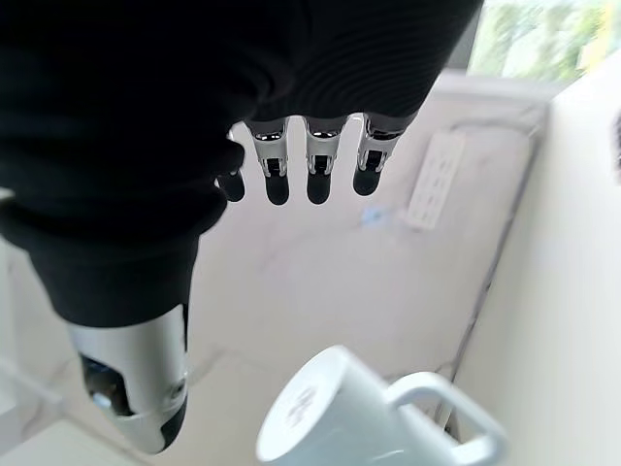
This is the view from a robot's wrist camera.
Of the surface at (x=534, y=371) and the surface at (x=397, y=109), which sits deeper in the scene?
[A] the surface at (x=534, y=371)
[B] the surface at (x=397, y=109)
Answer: [A]
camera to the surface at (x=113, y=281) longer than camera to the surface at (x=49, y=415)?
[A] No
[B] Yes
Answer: [A]
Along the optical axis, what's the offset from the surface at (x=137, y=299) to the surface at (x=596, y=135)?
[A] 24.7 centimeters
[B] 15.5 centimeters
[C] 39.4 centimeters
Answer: [C]
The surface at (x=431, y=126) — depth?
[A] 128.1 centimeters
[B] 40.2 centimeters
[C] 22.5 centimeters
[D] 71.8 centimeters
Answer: [D]
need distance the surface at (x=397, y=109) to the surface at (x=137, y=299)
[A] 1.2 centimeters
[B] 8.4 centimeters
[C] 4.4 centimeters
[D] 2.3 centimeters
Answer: [B]
